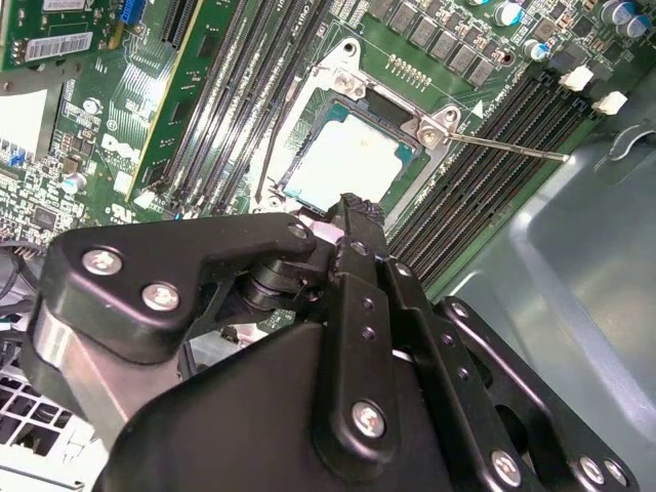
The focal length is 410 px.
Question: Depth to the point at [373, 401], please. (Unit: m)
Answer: Roughly 0.066 m.

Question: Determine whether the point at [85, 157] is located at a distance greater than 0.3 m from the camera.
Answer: No.

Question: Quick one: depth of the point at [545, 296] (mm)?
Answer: Roughly 178 mm.

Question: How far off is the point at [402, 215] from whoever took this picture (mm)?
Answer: Roughly 219 mm.

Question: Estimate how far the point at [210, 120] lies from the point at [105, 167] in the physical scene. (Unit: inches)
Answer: Roughly 2.6 in.

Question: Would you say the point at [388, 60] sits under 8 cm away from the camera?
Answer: No.

